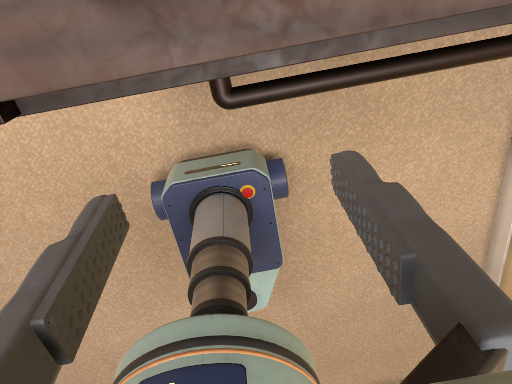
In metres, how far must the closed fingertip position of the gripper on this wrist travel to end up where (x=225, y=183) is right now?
0.91

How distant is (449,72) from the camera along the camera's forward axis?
1.17 meters

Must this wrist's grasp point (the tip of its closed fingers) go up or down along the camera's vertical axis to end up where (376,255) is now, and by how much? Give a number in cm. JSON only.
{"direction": "down", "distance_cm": 1.8}

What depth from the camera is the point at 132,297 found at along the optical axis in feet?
5.05

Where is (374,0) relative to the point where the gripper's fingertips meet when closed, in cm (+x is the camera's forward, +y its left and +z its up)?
(20.5, -12.6, 18.5)

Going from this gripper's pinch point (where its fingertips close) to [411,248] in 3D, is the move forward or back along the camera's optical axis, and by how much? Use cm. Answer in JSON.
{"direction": "back", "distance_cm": 5.5}

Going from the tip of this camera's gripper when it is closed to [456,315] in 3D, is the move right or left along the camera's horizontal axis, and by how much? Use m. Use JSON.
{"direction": "right", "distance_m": 0.048}

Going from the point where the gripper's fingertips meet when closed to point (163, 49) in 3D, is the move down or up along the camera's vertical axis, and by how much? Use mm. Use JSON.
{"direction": "up", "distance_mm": 140}

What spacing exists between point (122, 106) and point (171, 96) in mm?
164

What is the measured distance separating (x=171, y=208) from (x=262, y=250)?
13.02 inches

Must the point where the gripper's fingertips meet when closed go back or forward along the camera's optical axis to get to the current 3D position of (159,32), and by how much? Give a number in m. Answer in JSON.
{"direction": "forward", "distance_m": 0.204}

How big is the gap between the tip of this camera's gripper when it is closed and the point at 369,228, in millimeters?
58

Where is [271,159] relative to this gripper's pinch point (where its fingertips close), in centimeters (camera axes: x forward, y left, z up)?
(113.9, -6.8, 11.8)

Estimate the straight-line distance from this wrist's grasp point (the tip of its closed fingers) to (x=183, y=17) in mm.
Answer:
266

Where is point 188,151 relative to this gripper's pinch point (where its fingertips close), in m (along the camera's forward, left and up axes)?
(1.100, 0.227, 0.143)

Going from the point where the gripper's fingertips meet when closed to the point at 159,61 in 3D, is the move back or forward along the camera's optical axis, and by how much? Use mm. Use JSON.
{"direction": "forward", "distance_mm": 216}

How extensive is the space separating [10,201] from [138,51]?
4.019 feet

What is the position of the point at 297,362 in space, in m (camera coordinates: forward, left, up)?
(0.507, -0.060, -0.247)

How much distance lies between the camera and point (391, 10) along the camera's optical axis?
0.34 meters

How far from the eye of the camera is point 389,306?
1691 mm
